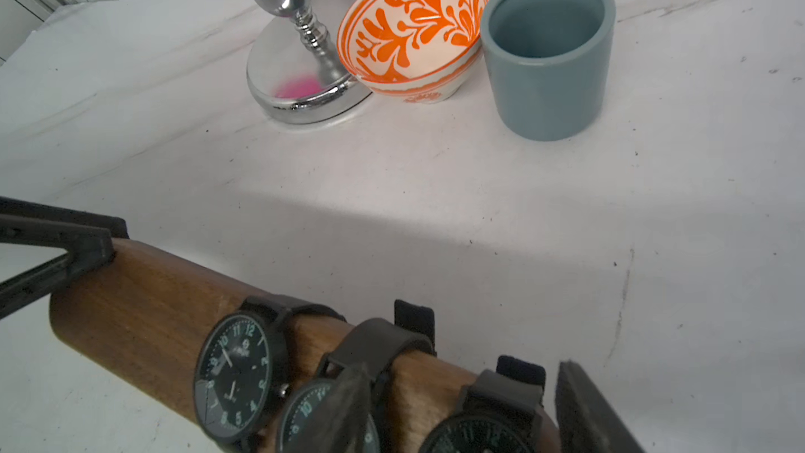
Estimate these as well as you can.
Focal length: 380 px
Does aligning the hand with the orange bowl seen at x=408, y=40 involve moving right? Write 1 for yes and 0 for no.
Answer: 0
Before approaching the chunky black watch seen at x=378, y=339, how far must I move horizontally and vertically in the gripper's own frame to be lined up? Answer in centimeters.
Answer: left by 3.0 centimeters, down by 2.5 centimeters
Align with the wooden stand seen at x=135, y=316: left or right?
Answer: left
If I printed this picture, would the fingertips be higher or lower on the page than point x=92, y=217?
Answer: lower
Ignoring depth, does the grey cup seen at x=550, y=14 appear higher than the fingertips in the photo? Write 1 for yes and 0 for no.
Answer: 1
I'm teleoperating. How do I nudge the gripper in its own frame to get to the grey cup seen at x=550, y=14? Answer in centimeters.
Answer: right by 5.7 centimeters, up by 6.5 centimeters, forward by 19.6 centimeters
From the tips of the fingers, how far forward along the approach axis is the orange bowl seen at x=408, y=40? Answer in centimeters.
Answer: roughly 26.4 centimeters
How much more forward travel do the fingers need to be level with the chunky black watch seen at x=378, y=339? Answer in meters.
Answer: roughly 0.035 meters
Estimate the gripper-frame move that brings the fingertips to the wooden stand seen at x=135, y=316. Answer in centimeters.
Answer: left by 14.6 centimeters, down by 4.1 centimeters, forward by 6.0 centimeters
